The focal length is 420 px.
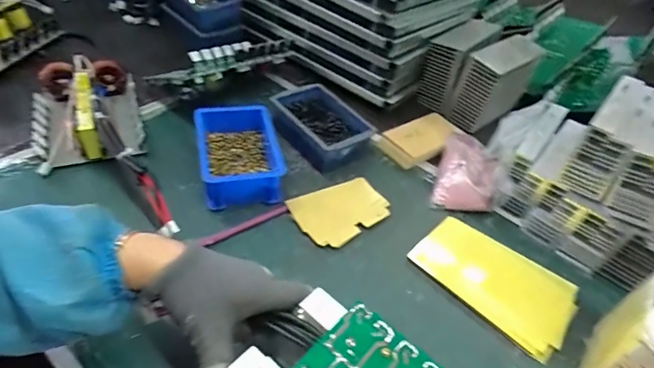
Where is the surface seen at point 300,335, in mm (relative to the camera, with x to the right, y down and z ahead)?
(-23, 129, 355)

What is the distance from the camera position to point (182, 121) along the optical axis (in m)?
0.647

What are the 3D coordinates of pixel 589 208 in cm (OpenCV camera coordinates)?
(31.5, 3.0, 50.0)

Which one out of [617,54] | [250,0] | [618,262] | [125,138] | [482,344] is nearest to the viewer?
[482,344]

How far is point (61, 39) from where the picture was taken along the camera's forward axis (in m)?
0.788

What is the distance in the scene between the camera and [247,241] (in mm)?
492

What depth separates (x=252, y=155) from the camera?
589 mm

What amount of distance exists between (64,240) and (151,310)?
113 mm

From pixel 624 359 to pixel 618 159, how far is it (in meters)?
0.214

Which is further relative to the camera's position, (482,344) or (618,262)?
(618,262)

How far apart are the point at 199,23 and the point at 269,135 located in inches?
15.31

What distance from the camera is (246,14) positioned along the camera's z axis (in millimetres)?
811

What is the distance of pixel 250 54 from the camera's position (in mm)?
682

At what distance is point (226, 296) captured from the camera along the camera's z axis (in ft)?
1.117

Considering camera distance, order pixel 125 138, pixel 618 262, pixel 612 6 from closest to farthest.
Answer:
pixel 618 262
pixel 125 138
pixel 612 6

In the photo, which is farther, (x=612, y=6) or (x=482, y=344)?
(x=612, y=6)

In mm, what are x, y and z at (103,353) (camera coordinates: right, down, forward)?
(-204, 154, 380)

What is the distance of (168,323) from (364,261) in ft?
0.730

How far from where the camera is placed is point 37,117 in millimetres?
591

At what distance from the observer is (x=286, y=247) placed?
494 mm

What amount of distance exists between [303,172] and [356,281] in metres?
0.184

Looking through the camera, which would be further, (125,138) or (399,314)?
(125,138)

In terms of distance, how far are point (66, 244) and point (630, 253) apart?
58.1 centimetres
